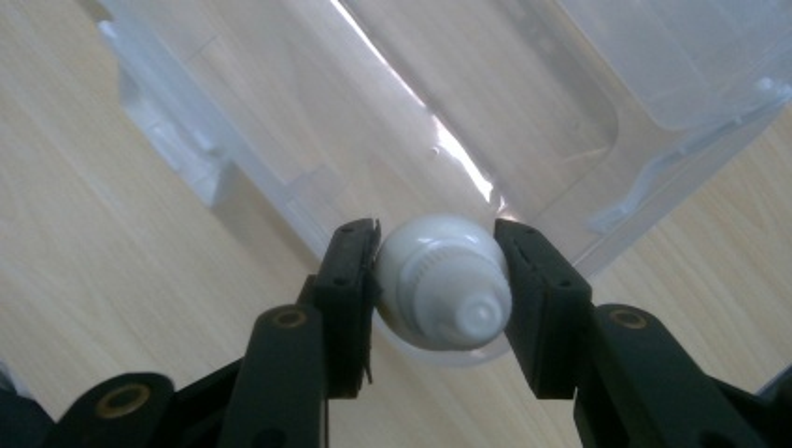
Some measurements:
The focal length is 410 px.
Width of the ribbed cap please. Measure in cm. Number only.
2.8
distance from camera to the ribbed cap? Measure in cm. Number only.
7.6
